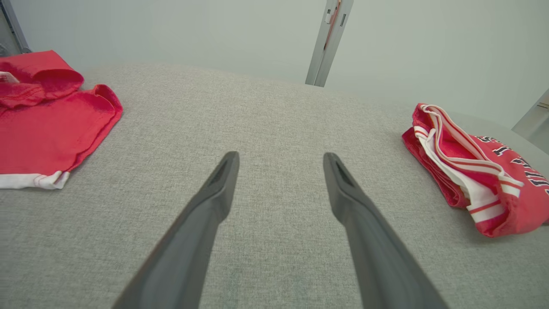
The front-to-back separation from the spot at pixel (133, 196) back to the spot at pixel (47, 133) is 3.1 centimetres.
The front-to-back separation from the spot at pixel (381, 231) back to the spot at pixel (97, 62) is 63.9 centimetres.
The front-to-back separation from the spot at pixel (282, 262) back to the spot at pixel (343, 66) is 58.1 centimetres.
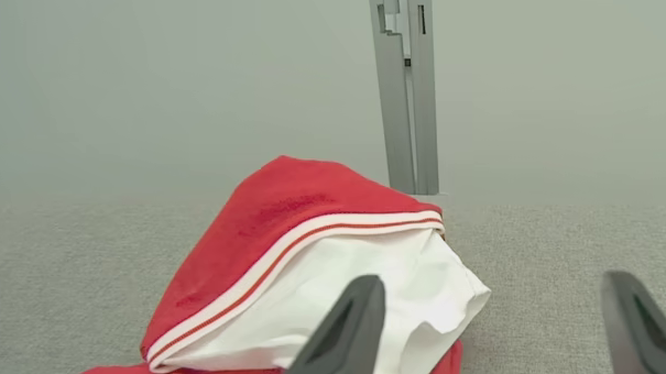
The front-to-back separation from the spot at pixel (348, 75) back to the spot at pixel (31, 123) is 19.8 centimetres.
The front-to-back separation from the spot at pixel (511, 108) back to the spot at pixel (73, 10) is 14.8 centimetres.
